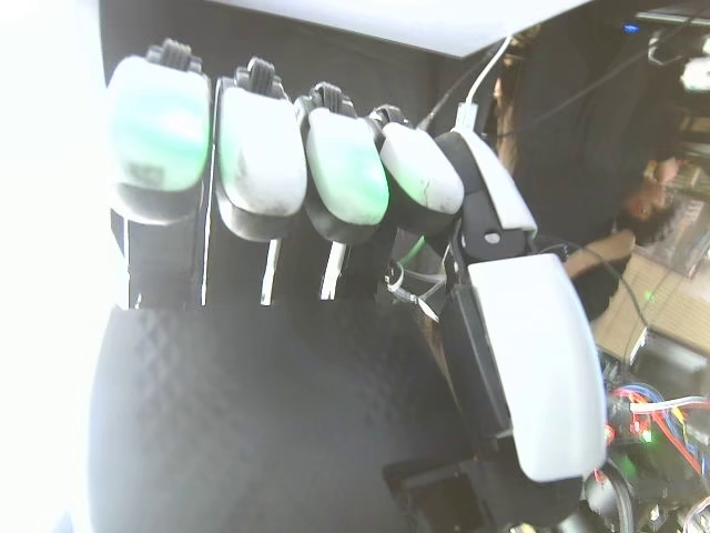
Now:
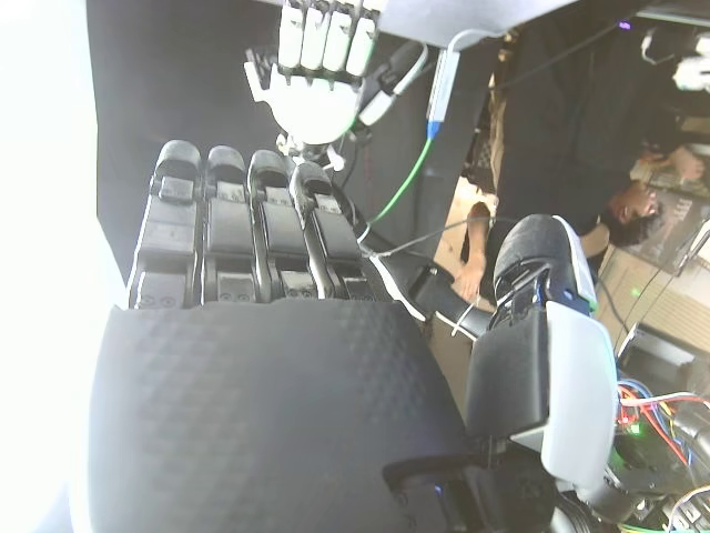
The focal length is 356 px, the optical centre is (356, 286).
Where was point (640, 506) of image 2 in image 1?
[654, 516]
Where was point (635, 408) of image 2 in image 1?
[646, 415]
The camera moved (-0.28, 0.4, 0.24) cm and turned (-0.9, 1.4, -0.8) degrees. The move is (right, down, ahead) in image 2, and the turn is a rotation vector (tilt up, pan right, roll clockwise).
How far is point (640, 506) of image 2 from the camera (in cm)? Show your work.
In image 1: (654, 516)
Lens distortion: too large to triangulate
Estimated depth ~ 32.8 cm
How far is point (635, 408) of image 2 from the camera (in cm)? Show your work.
In image 1: (646, 415)
Lens distortion: too large to triangulate
Estimated depth ~ 34.3 cm
